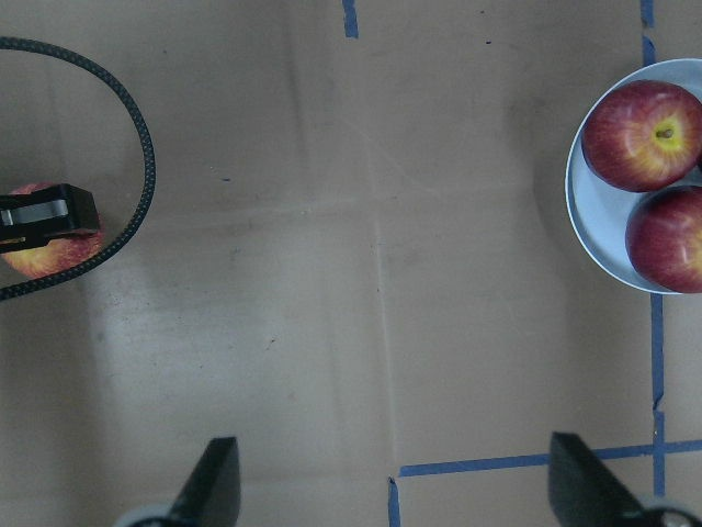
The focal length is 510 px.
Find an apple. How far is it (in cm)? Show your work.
Location: (642, 134)
Opposite edges: (642, 80), (642, 191)
Apparent span = 191 - 80 = 111 px
Physical span ~ 7.7 cm
Distance = focal length * physical span / apparent span = 510 * 7.7 / 111 = 35.4 cm
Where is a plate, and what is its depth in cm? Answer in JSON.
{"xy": [600, 208], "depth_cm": 41.2}
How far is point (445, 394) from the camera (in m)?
0.443
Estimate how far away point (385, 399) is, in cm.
44.4
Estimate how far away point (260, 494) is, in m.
0.457
